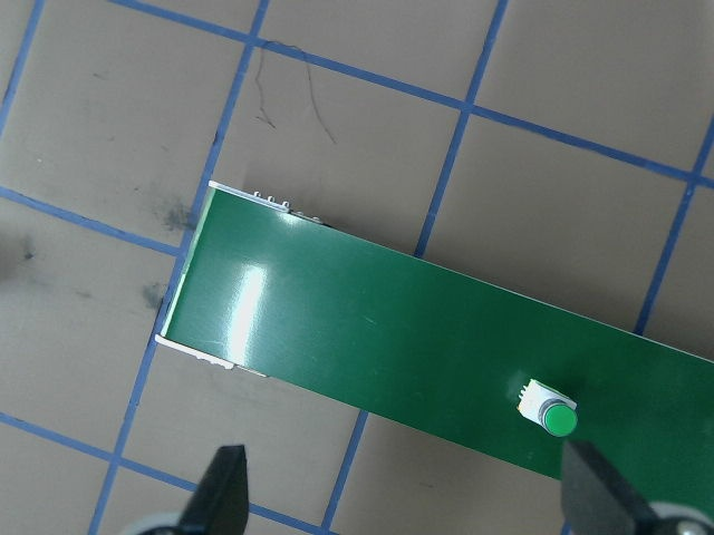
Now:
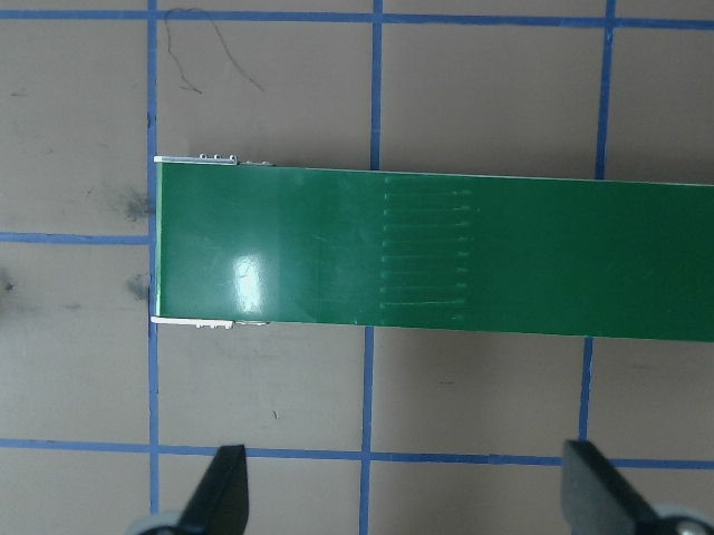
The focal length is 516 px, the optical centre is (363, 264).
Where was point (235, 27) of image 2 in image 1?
[327, 75]
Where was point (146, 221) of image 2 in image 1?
[182, 233]
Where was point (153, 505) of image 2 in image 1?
[96, 515]
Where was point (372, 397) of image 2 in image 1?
[347, 476]
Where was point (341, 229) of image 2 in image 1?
[370, 306]
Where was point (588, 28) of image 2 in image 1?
[671, 178]
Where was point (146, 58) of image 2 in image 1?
[232, 79]
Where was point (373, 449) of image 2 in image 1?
[331, 528]
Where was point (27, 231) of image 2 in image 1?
[64, 207]
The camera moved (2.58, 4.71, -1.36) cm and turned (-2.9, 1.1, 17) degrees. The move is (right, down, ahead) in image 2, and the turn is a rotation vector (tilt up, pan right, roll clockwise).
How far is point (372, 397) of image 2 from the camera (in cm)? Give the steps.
Match in image 1: (347, 476)
Lens distortion: small
Corrected for the turn = (347, 476) rotated by (2.9, -1.1, -17) degrees = (395, 443)
Disparity in y = 443 − 397 = 46 px
Pixels from centre = 443 − 264 = 179 px
Depth = (focal length × move down − pixels from centre × move ahead) / disparity = (516 × 4.71 − 179 × (-1.36)) / 46 = (2430.36 − (-243.44)) / 46 = 2673.8 / 46 = 58.1 cm
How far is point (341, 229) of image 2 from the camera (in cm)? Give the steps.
Match in image 1: (370, 306)
Lens distortion: small
Corrected for the turn = (370, 306) rotated by (2.9, -1.1, -17) degrees = (368, 278)
Disparity in y = 278 − 229 = 49 px
Pixels from centre = 278 − 264 = 14 px
Depth = (focal length × move down − pixels from centre × move ahead) / disparity = (516 × 4.71 − 14 × (-1.36)) / 49 = (2430.36 − (-19.04)) / 49 = 2449.4 / 49 = 50.0 cm
